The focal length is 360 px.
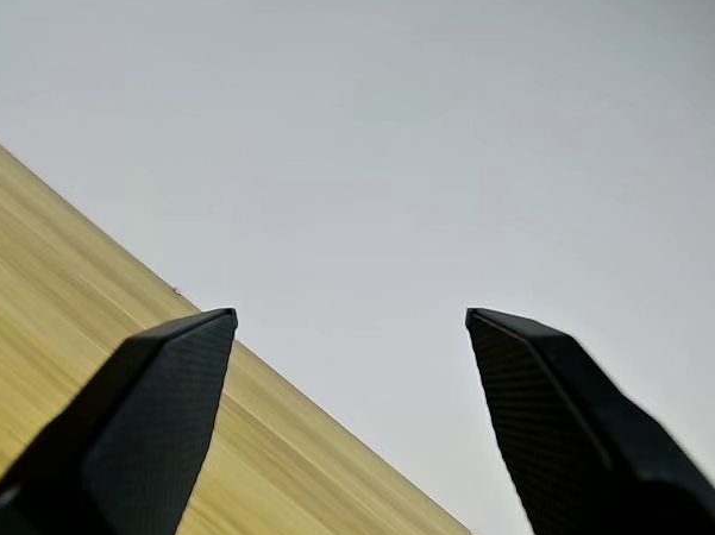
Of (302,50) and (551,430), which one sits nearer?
(551,430)

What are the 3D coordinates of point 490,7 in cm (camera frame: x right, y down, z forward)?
(22.6, -44.0, 63.8)

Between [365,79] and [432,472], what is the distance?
734 millimetres

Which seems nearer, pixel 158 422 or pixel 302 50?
pixel 158 422

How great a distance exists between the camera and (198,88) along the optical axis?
66.0cm

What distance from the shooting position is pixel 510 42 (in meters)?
0.64

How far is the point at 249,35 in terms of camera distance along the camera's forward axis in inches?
25.49

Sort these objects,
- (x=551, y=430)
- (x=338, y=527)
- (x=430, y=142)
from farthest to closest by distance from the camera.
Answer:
(x=430, y=142) > (x=338, y=527) > (x=551, y=430)

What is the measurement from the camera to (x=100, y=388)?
2.32 inches

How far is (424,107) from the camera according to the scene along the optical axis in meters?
0.64

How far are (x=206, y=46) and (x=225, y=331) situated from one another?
0.73 metres

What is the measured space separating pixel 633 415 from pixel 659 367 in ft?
2.61

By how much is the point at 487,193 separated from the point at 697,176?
375 millimetres

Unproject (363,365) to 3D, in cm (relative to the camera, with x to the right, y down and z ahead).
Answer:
(1.1, 18.6, 67.4)

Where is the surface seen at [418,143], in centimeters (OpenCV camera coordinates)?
(10.5, -21.5, 63.9)

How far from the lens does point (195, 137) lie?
2.189ft

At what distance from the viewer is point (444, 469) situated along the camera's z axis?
0.68 metres

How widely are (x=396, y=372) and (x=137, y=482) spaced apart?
641mm

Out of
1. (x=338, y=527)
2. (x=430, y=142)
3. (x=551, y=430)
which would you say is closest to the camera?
(x=551, y=430)

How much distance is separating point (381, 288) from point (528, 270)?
26.1cm

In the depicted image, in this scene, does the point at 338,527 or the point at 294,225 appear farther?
the point at 294,225

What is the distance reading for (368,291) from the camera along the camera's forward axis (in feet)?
2.17

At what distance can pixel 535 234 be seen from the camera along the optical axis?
2.096 feet
